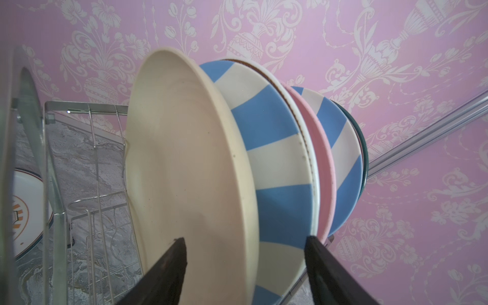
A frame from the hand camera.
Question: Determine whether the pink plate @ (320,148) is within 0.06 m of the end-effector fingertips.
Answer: No.

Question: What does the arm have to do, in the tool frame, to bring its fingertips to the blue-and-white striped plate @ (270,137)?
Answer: Right by 0.015 m / up by 0.047 m / forward by 0.035 m.

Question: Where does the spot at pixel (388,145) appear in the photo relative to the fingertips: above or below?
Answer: Above.

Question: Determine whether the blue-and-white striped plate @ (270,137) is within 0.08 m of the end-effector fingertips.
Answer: Yes.

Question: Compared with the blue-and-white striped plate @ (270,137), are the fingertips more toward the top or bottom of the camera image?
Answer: Bottom.

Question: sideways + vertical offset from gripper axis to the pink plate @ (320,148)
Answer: Right by 0.056 m / up by 0.032 m.

